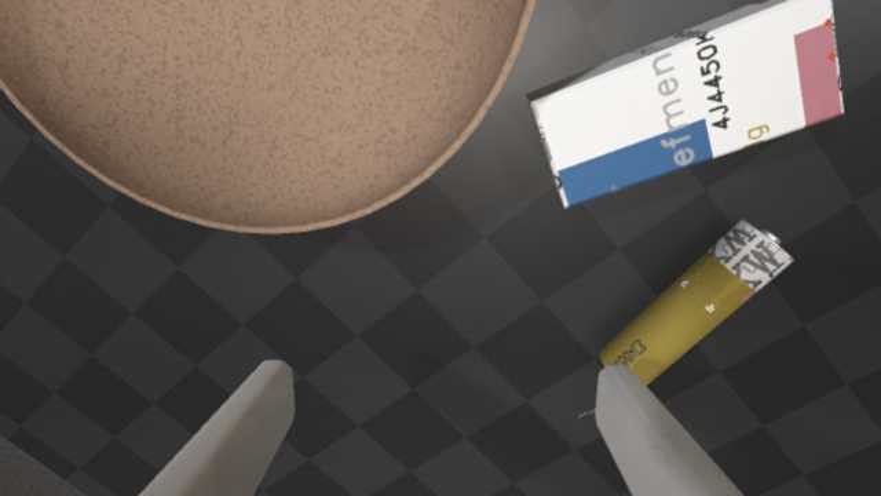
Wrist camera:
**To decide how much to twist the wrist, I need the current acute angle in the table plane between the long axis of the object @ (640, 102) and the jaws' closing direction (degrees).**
23

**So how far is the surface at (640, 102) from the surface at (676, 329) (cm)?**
5.7

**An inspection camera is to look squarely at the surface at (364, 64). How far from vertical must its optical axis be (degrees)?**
0

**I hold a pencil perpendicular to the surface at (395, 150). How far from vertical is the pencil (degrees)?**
47

